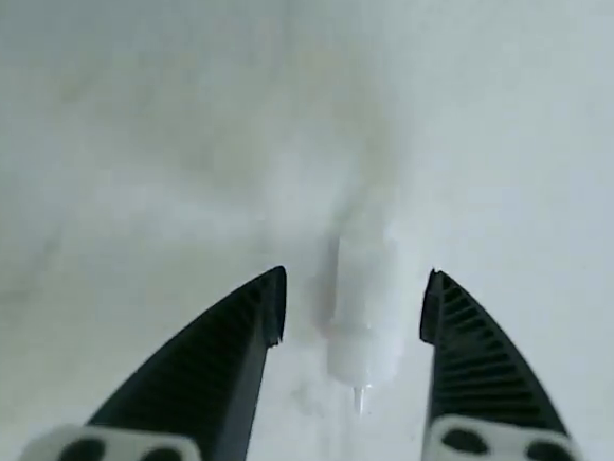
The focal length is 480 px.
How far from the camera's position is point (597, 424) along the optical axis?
0.206m

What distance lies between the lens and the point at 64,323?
169 mm

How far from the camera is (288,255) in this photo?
0.552 ft

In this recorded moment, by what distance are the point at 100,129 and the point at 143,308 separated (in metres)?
0.062

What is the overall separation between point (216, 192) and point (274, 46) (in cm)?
4.9

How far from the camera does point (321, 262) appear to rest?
170mm

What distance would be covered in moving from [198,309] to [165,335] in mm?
16

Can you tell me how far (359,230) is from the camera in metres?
0.167

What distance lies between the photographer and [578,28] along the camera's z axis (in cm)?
15.3

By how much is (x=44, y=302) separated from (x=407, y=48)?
0.479 ft

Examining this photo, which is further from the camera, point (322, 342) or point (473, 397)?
point (322, 342)

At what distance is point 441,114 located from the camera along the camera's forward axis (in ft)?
0.516

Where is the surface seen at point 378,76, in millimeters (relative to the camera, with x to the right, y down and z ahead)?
(23, -49, 152)

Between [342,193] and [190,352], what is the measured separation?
80 mm

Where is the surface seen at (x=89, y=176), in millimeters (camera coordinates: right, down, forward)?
(-68, -17, 154)

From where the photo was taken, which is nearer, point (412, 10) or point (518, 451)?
point (518, 451)

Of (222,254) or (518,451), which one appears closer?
(518,451)

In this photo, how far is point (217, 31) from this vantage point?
14.4 cm

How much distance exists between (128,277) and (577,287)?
0.548ft

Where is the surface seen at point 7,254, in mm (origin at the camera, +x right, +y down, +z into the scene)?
(-97, 8, 159)

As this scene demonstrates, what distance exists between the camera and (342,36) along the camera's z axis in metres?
0.148
